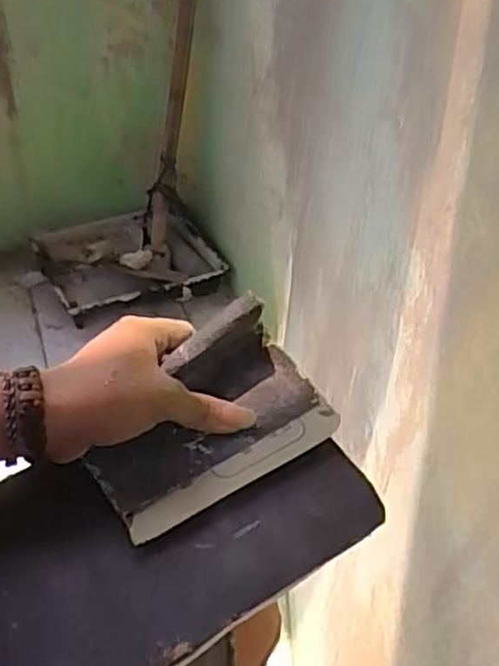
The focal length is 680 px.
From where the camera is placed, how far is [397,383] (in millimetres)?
558

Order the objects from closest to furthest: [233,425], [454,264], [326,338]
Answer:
[233,425] < [454,264] < [326,338]

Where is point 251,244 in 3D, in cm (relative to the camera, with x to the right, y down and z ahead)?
(0.4, -18.2, 141.3)

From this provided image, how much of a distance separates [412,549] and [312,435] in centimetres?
15.2

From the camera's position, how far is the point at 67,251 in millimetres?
1542

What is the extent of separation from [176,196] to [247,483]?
3.803 feet

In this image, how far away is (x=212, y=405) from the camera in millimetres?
401

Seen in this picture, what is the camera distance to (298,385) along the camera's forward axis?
429mm

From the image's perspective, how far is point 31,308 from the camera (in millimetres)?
1380

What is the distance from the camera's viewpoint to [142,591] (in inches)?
13.27

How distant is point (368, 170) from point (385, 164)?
0.067 m

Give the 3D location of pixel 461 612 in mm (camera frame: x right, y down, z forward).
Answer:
(123, 162, 388)

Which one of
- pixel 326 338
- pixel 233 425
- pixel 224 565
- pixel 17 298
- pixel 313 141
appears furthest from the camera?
pixel 17 298

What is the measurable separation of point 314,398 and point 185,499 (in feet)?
0.351

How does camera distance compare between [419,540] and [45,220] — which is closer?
[419,540]

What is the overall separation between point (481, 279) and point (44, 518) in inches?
11.43

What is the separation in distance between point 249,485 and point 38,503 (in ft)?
0.384

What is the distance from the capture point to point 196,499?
0.371m

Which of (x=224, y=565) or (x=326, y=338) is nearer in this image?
(x=224, y=565)

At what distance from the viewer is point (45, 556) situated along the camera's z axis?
344 millimetres

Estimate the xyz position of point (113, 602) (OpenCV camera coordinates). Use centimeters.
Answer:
(-6.8, 13.6, 33.2)

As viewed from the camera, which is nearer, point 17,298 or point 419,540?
point 419,540

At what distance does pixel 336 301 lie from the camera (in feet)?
2.766
